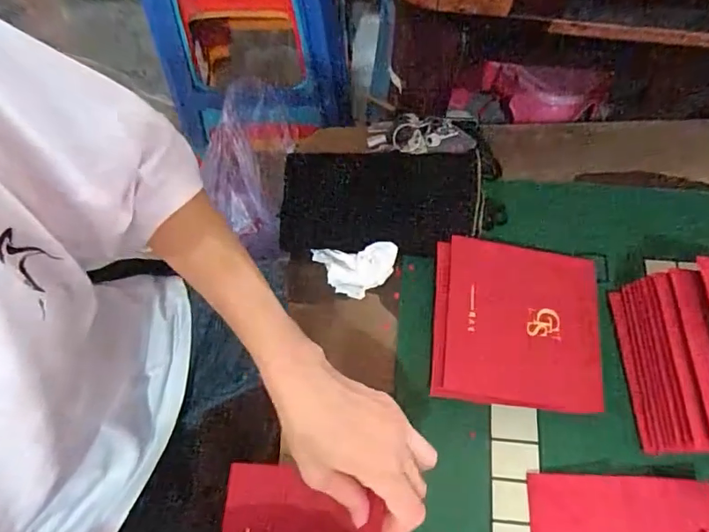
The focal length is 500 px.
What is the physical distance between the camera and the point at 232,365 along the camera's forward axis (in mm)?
575

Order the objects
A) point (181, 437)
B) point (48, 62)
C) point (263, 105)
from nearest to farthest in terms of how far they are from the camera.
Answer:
1. point (48, 62)
2. point (181, 437)
3. point (263, 105)

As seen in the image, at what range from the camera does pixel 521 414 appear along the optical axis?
428 millimetres

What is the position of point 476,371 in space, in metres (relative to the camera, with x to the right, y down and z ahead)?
(0.104, 0.089, 0.424)

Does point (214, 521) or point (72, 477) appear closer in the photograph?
point (72, 477)

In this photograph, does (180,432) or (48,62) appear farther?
(180,432)

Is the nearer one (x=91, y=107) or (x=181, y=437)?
(x=91, y=107)

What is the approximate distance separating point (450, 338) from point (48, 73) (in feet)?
1.159

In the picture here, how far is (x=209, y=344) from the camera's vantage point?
576 millimetres

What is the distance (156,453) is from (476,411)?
1.068 feet

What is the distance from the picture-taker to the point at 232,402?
56.2 cm

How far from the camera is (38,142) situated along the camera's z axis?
0.982 feet

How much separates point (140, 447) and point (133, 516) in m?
0.073

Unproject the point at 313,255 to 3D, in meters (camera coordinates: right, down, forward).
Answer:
(-0.040, -0.010, 0.486)

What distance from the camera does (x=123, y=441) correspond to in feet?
1.509

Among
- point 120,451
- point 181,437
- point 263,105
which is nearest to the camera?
point 120,451

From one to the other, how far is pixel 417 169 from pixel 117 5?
117.8 centimetres

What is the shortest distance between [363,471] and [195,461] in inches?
11.16

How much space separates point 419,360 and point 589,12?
1.039 feet

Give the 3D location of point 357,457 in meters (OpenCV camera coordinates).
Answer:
(0.002, 0.124, 0.323)

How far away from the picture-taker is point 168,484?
0.515 m

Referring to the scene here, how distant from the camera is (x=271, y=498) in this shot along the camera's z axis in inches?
15.73

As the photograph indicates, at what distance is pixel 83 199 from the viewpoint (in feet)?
1.105
